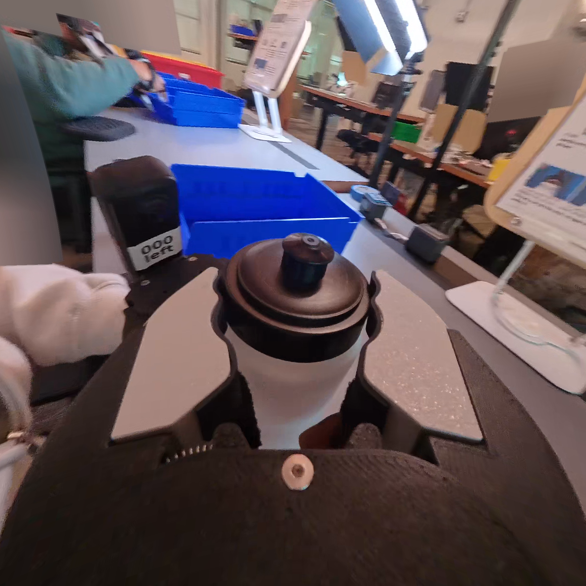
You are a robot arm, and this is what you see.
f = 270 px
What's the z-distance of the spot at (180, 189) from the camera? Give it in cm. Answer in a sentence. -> The z-distance from the camera to the spot at (180, 189) is 48.9 cm.
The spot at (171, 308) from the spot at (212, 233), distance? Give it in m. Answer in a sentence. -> The spot at (171, 308) and the spot at (212, 233) sit about 0.281 m from each other.
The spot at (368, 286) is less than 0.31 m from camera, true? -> Yes.
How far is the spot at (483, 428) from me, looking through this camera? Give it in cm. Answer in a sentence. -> From where the picture was taken, the spot at (483, 428) is about 6.2 cm away.
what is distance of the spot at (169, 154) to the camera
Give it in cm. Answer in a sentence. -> The spot at (169, 154) sits 69.6 cm from the camera.
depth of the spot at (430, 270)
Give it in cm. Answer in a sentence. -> The range from the camera to the spot at (430, 270) is 57.9 cm.
